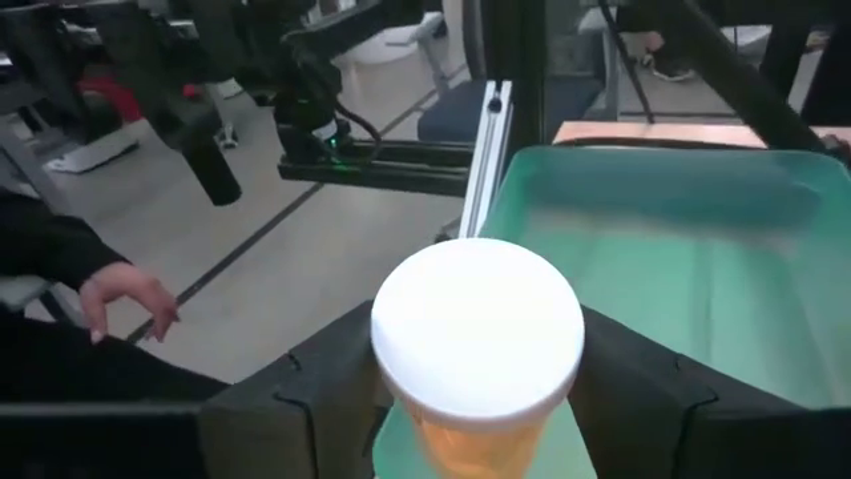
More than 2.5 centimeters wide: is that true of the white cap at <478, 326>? Yes
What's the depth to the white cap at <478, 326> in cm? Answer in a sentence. Relative to the camera, the white cap at <478, 326> sits at a depth of 8.6 centimeters.
